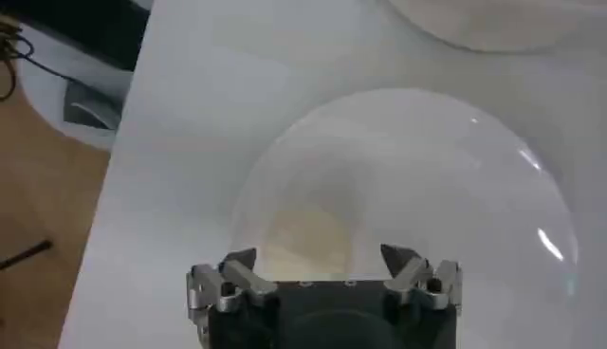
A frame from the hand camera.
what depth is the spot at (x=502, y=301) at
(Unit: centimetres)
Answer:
28.6 cm
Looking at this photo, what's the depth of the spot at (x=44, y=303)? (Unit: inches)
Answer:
40.6 in
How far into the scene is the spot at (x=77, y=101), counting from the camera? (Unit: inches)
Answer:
32.9 in
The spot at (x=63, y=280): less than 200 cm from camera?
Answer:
yes
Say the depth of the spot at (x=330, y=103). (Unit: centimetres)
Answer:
28.6 cm
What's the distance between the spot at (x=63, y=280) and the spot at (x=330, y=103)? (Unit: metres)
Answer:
1.204 m
